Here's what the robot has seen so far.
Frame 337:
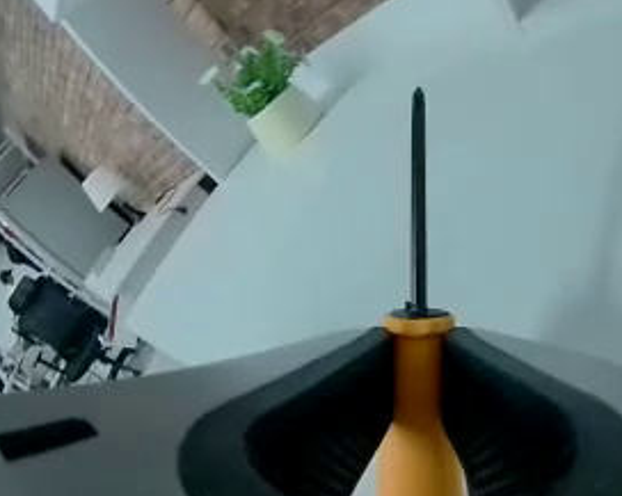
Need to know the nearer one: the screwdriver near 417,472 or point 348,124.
screwdriver near 417,472
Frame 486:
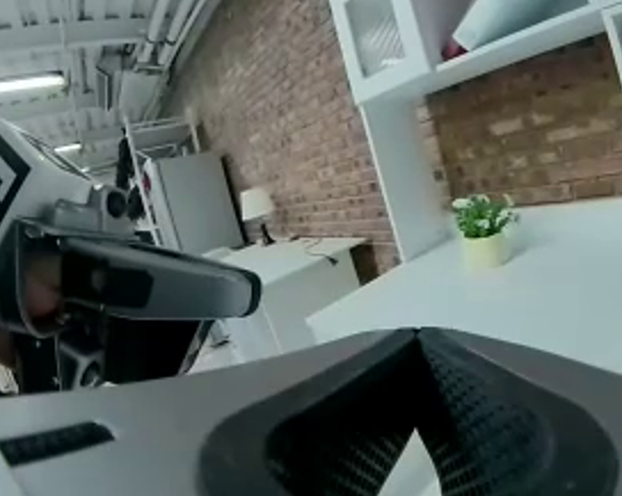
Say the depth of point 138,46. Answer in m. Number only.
3.073
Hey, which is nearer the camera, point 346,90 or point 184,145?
point 346,90
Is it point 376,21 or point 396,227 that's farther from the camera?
point 396,227
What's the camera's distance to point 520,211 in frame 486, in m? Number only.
0.889
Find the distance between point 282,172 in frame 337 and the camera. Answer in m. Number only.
0.525
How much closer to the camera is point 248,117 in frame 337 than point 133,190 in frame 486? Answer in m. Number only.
2.633
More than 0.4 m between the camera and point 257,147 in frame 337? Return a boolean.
True
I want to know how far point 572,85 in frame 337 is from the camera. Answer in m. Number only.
0.175
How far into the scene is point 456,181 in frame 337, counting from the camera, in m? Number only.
0.222
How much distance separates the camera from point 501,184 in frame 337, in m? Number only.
0.188
